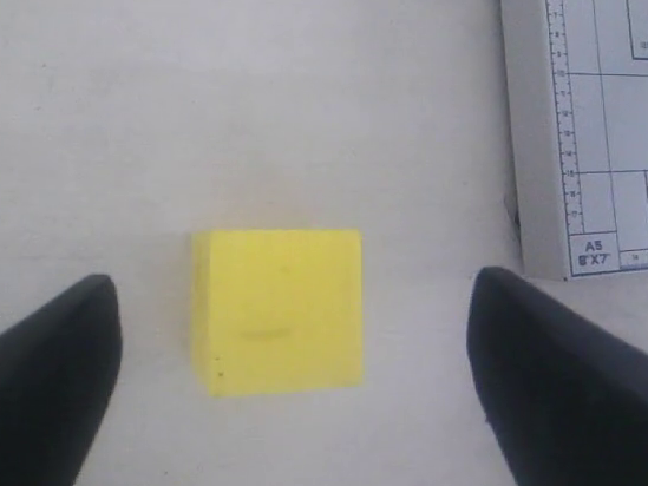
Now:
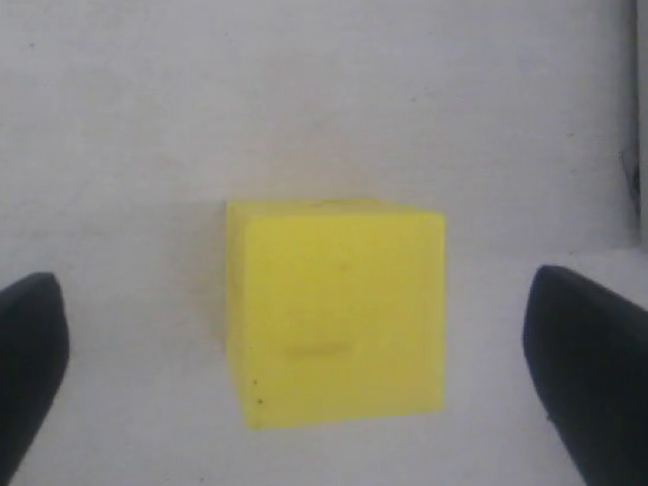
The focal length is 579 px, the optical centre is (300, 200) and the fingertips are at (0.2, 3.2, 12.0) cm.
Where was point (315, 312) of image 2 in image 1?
[263, 305]
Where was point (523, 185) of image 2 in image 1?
[428, 223]
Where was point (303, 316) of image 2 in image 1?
[254, 308]
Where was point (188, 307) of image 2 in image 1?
[159, 320]
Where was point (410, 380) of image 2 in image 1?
[337, 358]
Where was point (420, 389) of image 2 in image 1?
[345, 366]
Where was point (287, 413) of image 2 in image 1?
[242, 383]
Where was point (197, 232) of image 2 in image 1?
[166, 258]
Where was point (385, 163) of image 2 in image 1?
[318, 204]
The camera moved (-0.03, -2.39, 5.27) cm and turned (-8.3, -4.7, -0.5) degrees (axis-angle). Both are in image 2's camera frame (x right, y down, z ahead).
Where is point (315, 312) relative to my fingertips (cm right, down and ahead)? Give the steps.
Match in image 1: (263, 305)
Lens distortion: small
With the camera's turn undone = (263, 305) rotated by (8.3, 4.7, 0.5) degrees = (310, 220)
Disparity in y = 220 - 312 = -92 px
Pixels from centre = 220 - 200 = 20 px
Depth = (focal length * move down - pixels from centre * move ahead) / disparity = (579 * (-2.39) - 20 * 5.27) / (-92) = (-1383.81 - 105.4) / (-92) = -1489.21 / (-92) = 16.2 cm
Right of the camera = (x - centre x) * depth / focal length = (315 - 300) * 16.2 / 579 = 0.4 cm
Down from the camera = (y - centre y) * depth / focal length = (312 - 200) * 16.2 / 579 = 3.1 cm
From the fingertips = (right, down, depth) - fingertips = (0.4, 3.1, 16.2) - (0.2, 3.2, 12.0) = (0.2, -0.1, 4.2) cm
Is that point where the fingertips would close? no
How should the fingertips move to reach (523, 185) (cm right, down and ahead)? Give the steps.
Match in image 1: (428, 223)
Lens distortion: small
With the camera's turn undone = (428, 223) rotated by (8.3, 4.7, 0.5) degrees = (480, 140)
Disparity in y = 140 - 185 = -45 px
Pixels from centre = 140 - 200 = -60 px
Depth = (focal length * move down - pixels from centre * move ahead) / disparity = (579 * (-2.39) - (-60) * 5.27) / (-45) = (-1383.81 - (-316.2)) / (-45) = -1067.61 / (-45) = 23.7 cm
Right of the camera = (x - centre x) * depth / focal length = (523 - 300) * 23.7 / 579 = 9.1 cm
Down from the camera = (y - centre y) * depth / focal length = (185 - 200) * 23.7 / 579 = -0.6 cm
From the fingertips = (right, down, depth) - fingertips = (9.1, -0.6, 23.7) - (0.2, 3.2, 12.0) = (8.9, -3.8, 11.7) cm
Is that point where the fingertips would close? no
